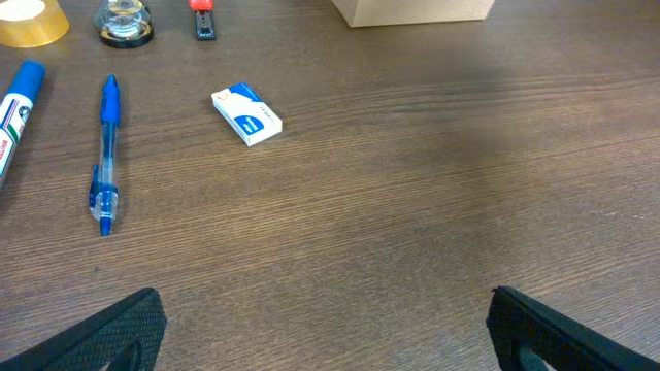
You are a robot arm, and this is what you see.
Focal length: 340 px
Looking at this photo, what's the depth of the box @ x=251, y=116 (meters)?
0.25 meters

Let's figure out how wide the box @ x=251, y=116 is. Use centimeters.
3 centimeters

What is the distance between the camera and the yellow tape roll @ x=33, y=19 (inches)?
11 inches

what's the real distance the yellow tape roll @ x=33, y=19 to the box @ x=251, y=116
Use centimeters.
21 centimeters

